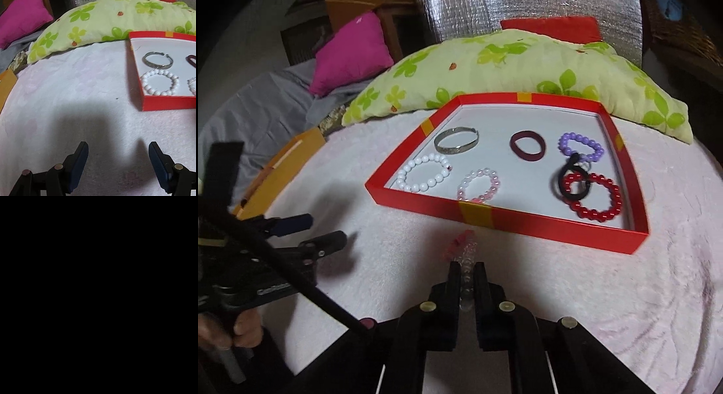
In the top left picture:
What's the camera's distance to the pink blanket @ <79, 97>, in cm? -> approximately 20.7 centimetres
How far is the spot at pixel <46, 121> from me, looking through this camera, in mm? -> approximately 192 millimetres
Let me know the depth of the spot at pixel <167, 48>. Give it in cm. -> approximately 25.1 centimetres
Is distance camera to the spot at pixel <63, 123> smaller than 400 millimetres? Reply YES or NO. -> YES
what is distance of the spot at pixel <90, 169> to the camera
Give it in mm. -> approximately 124 millimetres
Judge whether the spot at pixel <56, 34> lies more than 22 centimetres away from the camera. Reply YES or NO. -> YES
